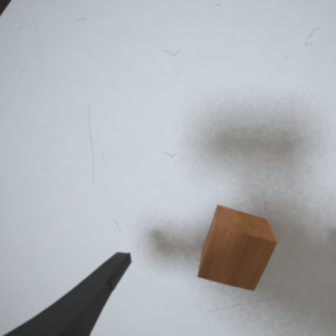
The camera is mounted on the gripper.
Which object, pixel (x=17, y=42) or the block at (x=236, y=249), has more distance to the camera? pixel (x=17, y=42)
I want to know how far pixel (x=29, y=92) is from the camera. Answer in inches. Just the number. 6.1
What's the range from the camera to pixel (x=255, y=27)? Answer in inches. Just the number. 4.5
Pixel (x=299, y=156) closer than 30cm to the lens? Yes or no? Yes
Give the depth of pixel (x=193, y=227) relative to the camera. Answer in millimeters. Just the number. 141
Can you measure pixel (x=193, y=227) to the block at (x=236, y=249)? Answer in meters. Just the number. 0.040
